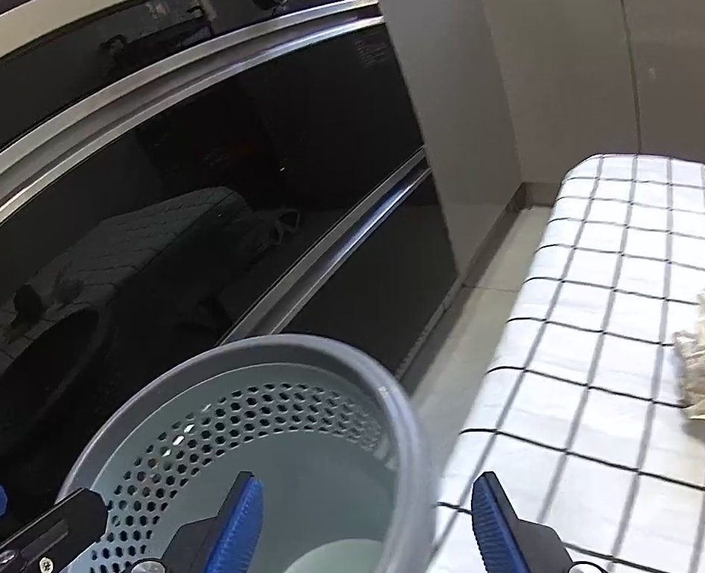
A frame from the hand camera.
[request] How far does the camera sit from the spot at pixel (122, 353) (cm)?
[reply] 39.3 centimeters
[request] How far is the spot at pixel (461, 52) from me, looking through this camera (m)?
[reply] 0.899 meters
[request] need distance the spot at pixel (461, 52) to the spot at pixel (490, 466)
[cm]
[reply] 93.7 centimeters
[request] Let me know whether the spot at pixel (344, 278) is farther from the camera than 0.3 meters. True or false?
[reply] True
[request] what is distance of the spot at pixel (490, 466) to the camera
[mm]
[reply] 206 millimeters
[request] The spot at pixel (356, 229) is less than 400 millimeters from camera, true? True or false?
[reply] False
